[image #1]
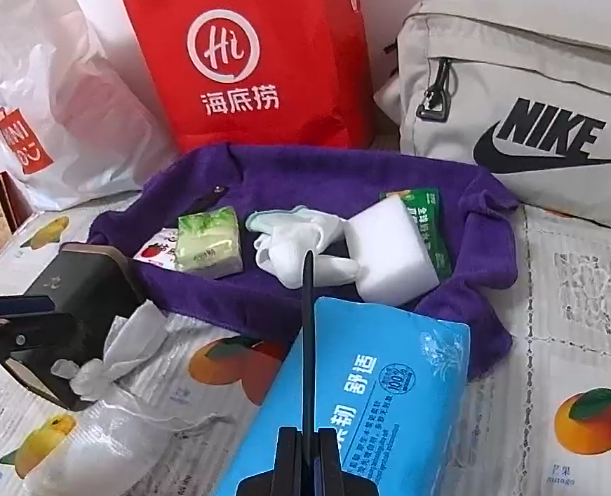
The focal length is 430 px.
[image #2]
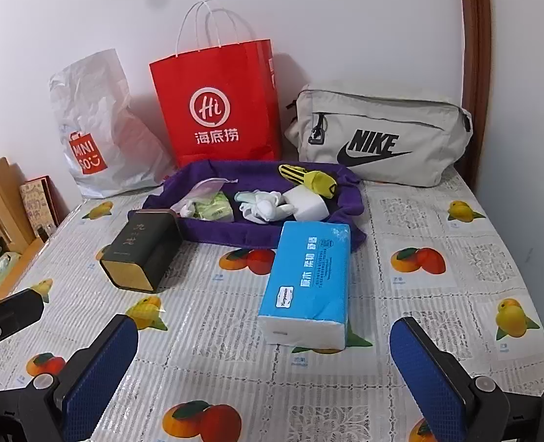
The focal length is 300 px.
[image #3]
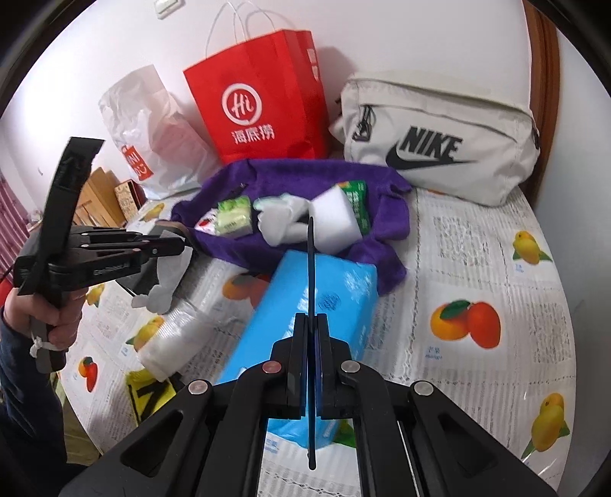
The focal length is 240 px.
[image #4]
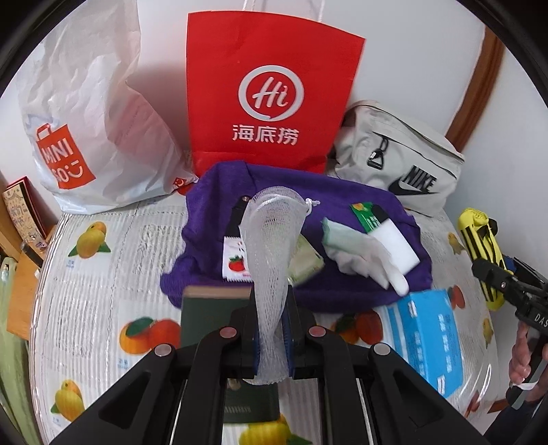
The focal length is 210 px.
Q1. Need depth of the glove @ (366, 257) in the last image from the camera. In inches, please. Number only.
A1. 9.6

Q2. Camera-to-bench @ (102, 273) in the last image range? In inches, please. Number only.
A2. 8.3

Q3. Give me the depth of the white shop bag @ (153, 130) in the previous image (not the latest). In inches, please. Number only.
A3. 13.5

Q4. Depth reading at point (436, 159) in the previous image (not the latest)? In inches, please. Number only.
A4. 11.2

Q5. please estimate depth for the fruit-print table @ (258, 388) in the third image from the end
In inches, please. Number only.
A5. 10.7

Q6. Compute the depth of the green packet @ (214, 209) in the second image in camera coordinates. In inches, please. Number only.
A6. 19.4

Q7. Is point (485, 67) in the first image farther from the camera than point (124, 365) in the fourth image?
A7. Yes

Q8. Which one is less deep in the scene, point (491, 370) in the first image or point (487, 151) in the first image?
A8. point (491, 370) in the first image

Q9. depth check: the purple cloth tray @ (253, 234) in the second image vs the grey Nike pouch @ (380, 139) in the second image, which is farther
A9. grey Nike pouch

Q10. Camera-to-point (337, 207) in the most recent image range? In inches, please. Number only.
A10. 13.5

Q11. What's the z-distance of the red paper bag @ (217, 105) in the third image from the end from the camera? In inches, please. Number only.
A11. 21.8

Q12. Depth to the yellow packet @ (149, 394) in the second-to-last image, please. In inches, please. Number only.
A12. 7.2

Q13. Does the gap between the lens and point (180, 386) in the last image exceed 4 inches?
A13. No

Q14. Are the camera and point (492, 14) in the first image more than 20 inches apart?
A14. No

